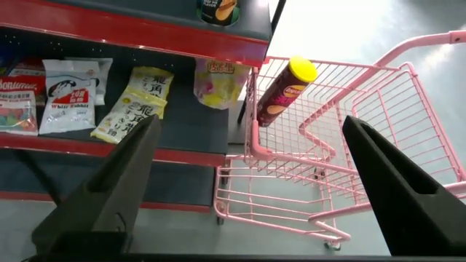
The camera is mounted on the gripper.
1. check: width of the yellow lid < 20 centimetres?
yes
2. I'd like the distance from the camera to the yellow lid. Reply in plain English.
Roughly 49.1 centimetres.
